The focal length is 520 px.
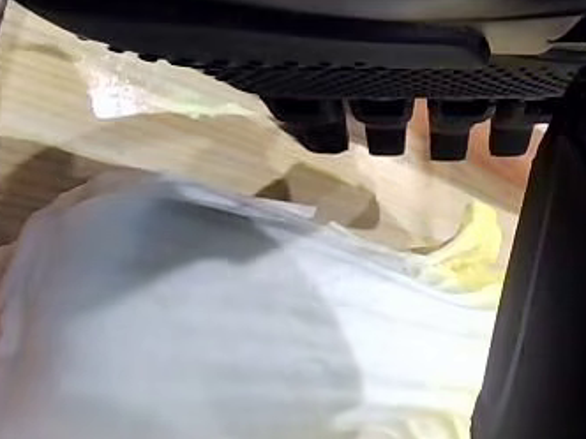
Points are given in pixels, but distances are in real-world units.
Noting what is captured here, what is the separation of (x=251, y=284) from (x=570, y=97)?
105 mm

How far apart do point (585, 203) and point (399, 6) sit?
0.027m

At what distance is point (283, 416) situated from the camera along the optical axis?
5.79 inches

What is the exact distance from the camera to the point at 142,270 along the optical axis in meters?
0.143

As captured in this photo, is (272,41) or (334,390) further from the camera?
(334,390)

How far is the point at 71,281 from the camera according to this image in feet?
0.468

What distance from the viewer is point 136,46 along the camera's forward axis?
0.071m

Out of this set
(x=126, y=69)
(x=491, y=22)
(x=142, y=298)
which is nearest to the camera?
(x=491, y=22)

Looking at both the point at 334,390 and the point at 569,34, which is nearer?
the point at 569,34

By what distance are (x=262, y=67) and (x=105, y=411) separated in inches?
3.83

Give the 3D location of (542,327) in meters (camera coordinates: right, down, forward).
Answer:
(0.028, 0.012, 0.056)

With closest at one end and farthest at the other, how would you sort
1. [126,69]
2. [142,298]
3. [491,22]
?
[491,22], [142,298], [126,69]

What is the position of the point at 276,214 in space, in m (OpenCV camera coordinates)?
(-0.004, -0.001, 0.153)

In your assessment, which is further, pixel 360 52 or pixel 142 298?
pixel 142 298

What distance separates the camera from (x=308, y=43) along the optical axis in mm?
63

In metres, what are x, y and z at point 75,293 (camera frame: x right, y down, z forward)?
(-0.050, 0.017, 0.142)

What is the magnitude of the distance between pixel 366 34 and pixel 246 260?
9.6 cm

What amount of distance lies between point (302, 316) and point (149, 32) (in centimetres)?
9.7

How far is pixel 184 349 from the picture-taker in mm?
140

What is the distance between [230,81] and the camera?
86 mm

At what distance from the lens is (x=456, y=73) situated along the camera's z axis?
0.235 ft

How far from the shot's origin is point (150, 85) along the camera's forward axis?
0.197 metres
